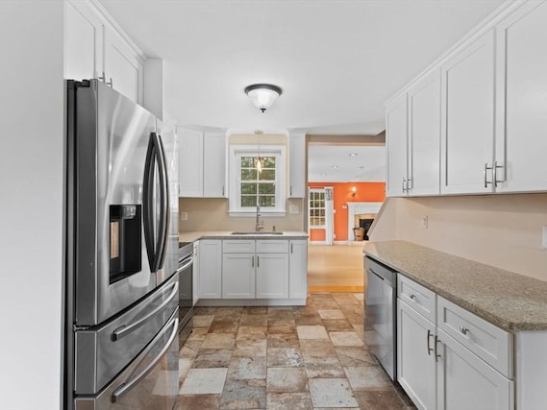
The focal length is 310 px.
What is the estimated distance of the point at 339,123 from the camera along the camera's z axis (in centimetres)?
399

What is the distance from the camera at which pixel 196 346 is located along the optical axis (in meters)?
2.92

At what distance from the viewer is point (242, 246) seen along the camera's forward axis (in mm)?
3992

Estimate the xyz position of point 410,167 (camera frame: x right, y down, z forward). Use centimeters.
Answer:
(118, -32, 262)

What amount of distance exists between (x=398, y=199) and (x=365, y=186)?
327 inches

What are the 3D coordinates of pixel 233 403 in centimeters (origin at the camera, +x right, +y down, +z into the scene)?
(-27, 133, 206)

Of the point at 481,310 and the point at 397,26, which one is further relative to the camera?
the point at 397,26

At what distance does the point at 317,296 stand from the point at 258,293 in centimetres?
99

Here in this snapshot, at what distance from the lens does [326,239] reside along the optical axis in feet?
36.7

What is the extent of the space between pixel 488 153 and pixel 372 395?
174 cm

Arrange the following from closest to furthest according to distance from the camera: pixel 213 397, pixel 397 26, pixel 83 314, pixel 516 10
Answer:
1. pixel 83 314
2. pixel 516 10
3. pixel 397 26
4. pixel 213 397

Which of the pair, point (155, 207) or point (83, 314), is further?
point (155, 207)

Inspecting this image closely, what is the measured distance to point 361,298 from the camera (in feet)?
14.2

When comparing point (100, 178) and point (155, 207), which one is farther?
point (155, 207)

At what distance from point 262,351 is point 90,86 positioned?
247 cm

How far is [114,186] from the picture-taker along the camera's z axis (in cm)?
129

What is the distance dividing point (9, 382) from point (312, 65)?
7.73 feet

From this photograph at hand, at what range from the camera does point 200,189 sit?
172 inches

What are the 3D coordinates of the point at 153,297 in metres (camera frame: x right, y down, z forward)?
(-0.62, 0.48, 1.60)

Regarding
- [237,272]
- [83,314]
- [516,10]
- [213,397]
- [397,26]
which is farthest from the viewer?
[237,272]

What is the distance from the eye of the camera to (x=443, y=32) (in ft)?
6.02

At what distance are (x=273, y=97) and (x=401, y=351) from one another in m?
2.26

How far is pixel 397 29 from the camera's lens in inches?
71.6
